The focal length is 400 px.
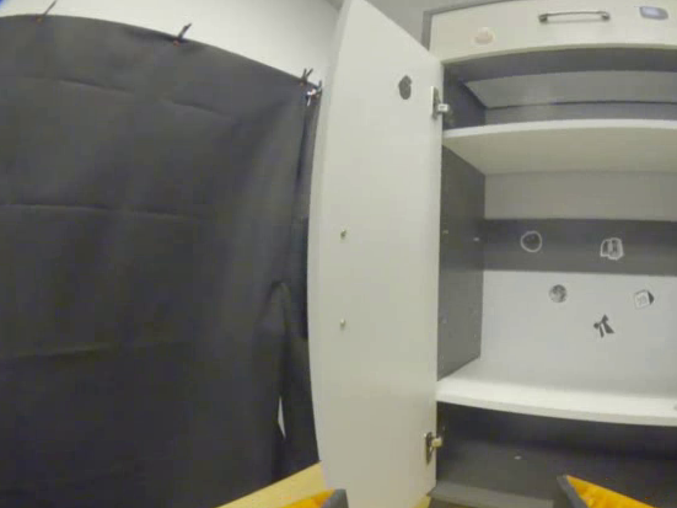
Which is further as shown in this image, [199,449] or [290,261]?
[290,261]

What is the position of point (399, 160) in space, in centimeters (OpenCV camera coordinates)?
(8.1, -15.1, 53.9)

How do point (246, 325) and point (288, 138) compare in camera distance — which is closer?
point (246, 325)

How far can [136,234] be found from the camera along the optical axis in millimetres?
1140

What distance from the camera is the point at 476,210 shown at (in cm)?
84.1

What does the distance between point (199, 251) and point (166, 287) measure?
0.175 metres

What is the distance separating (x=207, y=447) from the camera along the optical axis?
116.4 cm

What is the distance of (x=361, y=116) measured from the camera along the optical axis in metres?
0.469

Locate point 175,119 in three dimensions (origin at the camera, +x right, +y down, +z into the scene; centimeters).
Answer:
(-60.4, -53.5, 123.3)

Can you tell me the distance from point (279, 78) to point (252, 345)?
121.7cm

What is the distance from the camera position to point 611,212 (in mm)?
707

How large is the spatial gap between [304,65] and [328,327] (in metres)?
1.830

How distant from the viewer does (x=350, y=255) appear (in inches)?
17.89

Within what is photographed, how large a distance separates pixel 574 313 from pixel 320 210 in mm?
661

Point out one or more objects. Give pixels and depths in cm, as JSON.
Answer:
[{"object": "grey shoe cabinet", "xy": [596, 158], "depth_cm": 62.8}]

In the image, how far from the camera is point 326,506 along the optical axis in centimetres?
13.1

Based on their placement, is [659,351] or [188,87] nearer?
[659,351]

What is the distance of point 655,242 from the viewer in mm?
639
